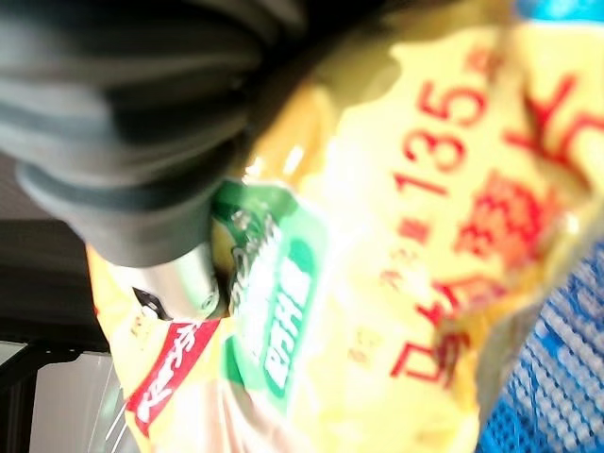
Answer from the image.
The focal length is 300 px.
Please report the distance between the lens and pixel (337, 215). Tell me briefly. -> About 2.6 inches from the camera.
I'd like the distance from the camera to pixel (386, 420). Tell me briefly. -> Roughly 2.5 inches from the viewpoint.
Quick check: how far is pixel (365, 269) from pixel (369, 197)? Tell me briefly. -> Close to 0.6 inches.
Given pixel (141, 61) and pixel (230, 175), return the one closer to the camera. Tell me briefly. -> Pixel (141, 61).
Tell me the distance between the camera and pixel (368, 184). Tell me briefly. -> Around 2.5 inches.
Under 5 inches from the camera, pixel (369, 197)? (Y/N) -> Y.
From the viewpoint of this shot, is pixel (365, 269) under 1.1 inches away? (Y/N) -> N.
